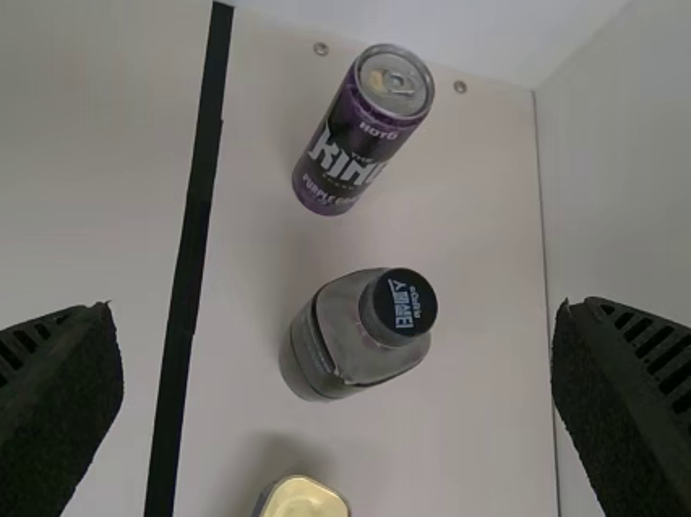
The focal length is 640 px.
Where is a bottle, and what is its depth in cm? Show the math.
Position in the image: (360, 334)
Edges: (337, 278), (377, 383)
Size in pixels = √((377 - 337)² + (383 - 278)²) = 112 px
Real size ≈ 6.5 cm
Distance from the camera = focal length × real size / size in pixels = 640 × 6.5 / 112 = 37.1 cm
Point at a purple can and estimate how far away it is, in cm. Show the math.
Position in the image: (386, 93)
Edges: (327, 112), (395, 150)
Size in pixels = √((395 - 327)² + (150 - 112)²) = 78 px
Real size ≈ 5.2 cm
Distance from the camera = focal length × real size / size in pixels = 640 × 5.2 / 78 = 42.7 cm
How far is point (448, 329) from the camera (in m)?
0.533
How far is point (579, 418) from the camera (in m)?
0.096
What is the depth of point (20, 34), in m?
0.474
